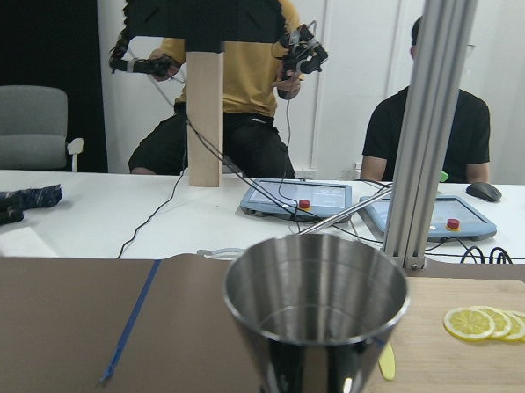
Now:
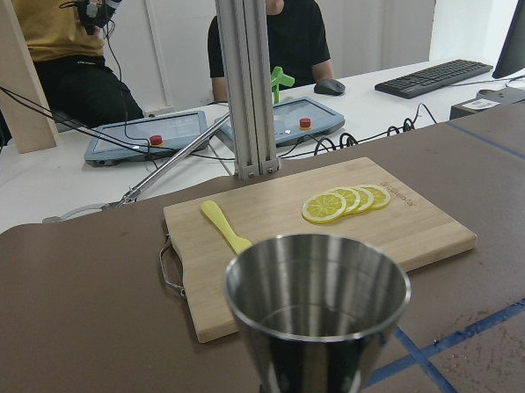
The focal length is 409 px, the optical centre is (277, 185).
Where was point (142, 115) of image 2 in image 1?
[293, 176]
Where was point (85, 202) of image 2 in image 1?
[233, 244]
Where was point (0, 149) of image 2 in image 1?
[178, 178]
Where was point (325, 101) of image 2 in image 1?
[478, 205]
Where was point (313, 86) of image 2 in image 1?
[465, 186]
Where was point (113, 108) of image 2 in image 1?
[271, 165]
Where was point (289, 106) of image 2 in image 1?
[438, 202]
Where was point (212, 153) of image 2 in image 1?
[351, 229]
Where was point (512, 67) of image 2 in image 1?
out of view
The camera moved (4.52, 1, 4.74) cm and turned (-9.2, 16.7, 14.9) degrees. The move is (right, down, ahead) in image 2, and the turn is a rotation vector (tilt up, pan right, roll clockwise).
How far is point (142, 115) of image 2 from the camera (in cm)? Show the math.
Same point in image 1: (293, 176)
Lens distortion: small
Without the rotation = (293, 176) rotated by (9.2, -16.7, -14.9) degrees = (160, 120)
Parallax in x = 160 − 142 = 18 px
Pixels from centre = 160 − 277 = -117 px
Depth = (focal length × move right − pixels from centre × move ahead) ÷ parallax = (409 × 4.52 − (-117) × 4.74) ÷ 18 = (1848.68 − (-554.58)) ÷ 18 = 2403.26 ÷ 18 = 133.5 cm
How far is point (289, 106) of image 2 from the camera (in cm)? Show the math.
Same point in image 1: (438, 202)
Lens distortion: small
Without the rotation = (438, 202) rotated by (9.2, -16.7, -14.9) degrees = (304, 113)
Parallax in x = 304 − 289 = 15 px
Pixels from centre = 304 − 277 = 27 px
Depth = (focal length × move right − pixels from centre × move ahead) ÷ parallax = (409 × 4.52 − 27 × 4.74) ÷ 15 = (1848.68 − 127.98) ÷ 15 = 1720.7 ÷ 15 = 114.7 cm
